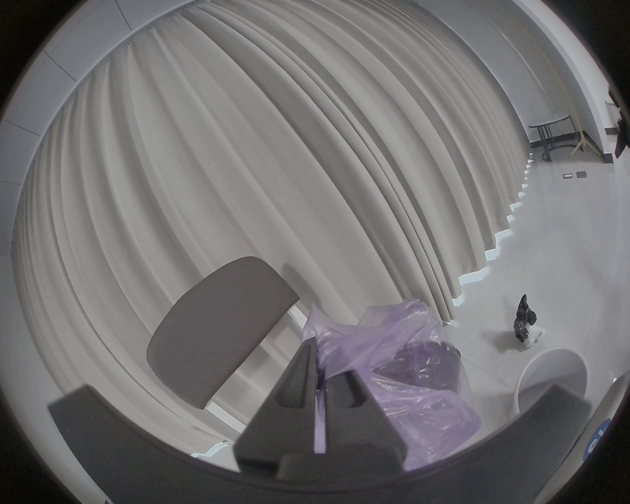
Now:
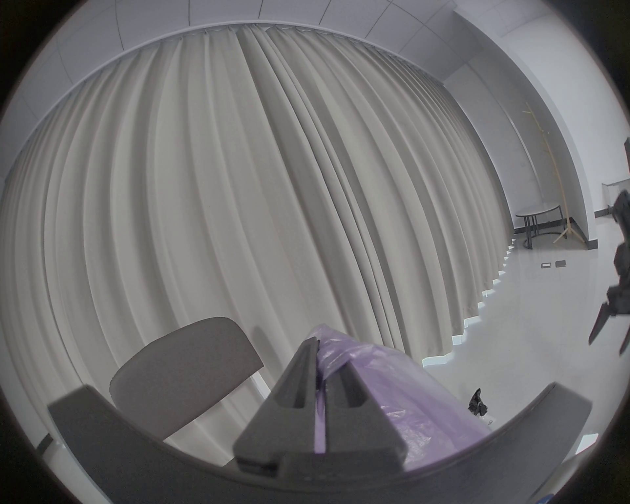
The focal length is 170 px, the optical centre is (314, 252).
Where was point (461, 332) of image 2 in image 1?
[493, 246]
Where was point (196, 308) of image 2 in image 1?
[220, 258]
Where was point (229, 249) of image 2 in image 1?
[238, 194]
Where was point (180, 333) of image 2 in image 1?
[206, 285]
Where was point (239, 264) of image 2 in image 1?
[251, 204]
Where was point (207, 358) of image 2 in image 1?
[239, 298]
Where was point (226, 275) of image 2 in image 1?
[242, 222]
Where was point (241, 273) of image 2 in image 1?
[256, 212]
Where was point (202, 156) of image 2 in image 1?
[187, 122]
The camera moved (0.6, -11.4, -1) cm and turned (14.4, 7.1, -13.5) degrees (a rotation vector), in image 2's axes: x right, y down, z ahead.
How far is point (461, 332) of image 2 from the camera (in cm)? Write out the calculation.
In image 1: (493, 246)
Lens distortion: too large to triangulate
Depth ≈ 82.8 cm
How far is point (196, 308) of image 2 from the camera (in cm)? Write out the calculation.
In image 1: (220, 258)
Lens distortion: too large to triangulate
Depth ≈ 45.3 cm
